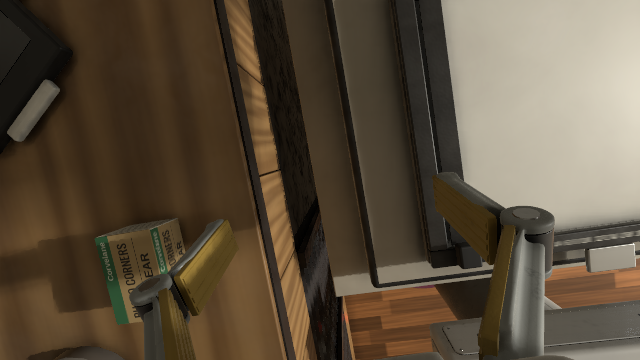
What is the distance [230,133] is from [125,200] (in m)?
0.112

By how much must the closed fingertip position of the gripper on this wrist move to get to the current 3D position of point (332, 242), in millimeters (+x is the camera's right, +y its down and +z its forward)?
(14, 78, 262)

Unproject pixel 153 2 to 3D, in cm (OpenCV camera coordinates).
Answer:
(-13.2, -14.1, 21.1)

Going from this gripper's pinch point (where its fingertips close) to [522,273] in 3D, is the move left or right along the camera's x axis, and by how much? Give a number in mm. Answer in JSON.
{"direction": "right", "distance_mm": 58}

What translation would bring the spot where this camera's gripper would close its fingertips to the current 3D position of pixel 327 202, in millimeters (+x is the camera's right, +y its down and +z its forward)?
(6, 12, 255)

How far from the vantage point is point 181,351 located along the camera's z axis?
85 mm

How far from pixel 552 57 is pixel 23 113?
0.521 metres

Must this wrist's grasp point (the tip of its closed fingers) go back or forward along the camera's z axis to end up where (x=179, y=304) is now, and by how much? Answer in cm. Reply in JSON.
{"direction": "back", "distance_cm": 4.6}

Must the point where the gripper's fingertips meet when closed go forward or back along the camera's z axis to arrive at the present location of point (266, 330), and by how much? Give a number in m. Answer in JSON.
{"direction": "forward", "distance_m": 0.064}

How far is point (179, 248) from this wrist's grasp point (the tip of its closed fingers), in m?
0.140

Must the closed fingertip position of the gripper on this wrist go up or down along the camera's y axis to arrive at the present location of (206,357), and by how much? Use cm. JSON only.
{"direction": "down", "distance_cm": 13.7}

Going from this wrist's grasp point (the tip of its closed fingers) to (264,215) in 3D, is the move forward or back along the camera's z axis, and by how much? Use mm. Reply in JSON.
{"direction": "forward", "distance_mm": 70}

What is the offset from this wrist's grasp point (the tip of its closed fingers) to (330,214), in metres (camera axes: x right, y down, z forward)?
(0.011, 0.032, 0.257)

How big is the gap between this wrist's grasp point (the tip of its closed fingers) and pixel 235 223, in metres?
0.096

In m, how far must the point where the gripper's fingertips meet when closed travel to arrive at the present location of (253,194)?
0.085

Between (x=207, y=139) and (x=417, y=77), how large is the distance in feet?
0.769

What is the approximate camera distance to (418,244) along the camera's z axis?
353 millimetres

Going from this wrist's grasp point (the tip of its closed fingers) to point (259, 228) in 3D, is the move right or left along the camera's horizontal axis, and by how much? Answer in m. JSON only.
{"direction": "left", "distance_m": 0.058}

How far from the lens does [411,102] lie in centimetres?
30.6

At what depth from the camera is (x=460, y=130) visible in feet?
1.043
